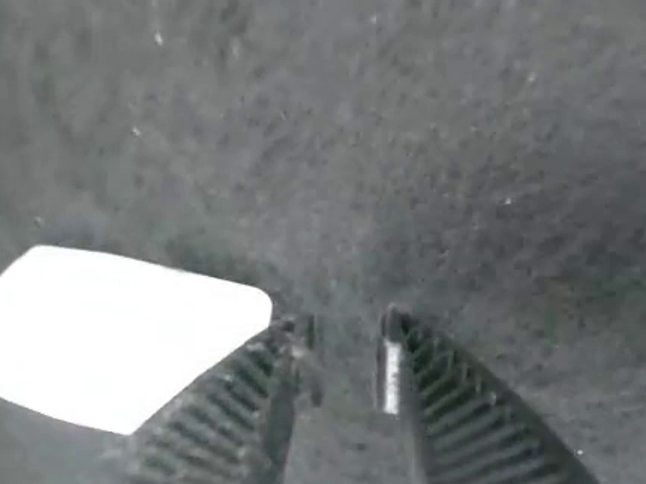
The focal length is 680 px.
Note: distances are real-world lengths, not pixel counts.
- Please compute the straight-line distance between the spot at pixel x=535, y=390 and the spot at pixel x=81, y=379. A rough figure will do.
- About 10cm.
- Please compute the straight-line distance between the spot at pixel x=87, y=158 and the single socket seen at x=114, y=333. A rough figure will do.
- About 3cm.
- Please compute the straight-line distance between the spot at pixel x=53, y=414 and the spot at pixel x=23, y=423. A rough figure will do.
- About 1cm.
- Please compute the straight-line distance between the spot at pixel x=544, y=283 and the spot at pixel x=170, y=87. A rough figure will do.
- About 8cm.
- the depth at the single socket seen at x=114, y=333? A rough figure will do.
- Maybe 14cm.
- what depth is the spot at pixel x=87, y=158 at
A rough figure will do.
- That's 13cm.
